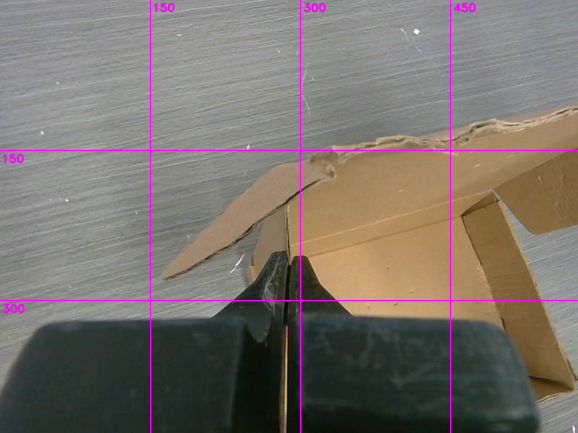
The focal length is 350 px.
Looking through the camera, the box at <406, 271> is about 38 cm away.
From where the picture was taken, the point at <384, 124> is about 41 cm away.
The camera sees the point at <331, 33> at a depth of 41 cm.
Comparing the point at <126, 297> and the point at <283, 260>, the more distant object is the point at <126, 297>.
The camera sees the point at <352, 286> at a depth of 37 cm.
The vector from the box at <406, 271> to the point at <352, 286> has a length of 6 cm.
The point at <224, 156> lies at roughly 37 cm from the camera.
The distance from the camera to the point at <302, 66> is 40 cm.
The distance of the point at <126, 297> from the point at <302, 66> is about 31 cm.
